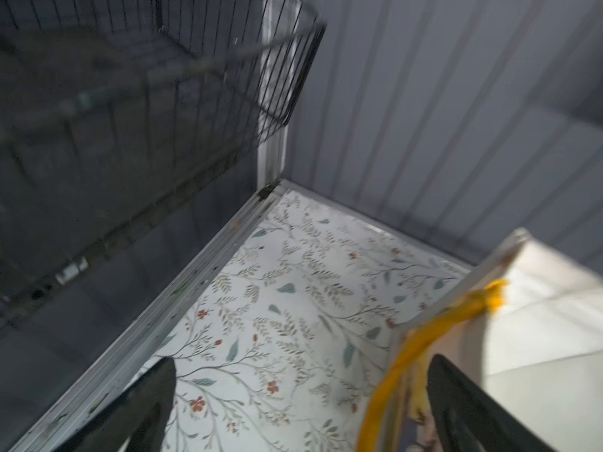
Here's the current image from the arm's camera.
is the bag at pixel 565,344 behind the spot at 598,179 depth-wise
Nope.
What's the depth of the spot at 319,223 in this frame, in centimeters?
52.5
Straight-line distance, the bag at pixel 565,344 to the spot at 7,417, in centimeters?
56.6
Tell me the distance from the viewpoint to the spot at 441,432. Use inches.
3.4
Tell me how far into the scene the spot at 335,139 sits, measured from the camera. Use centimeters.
51.2
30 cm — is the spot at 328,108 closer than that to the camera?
Nope.
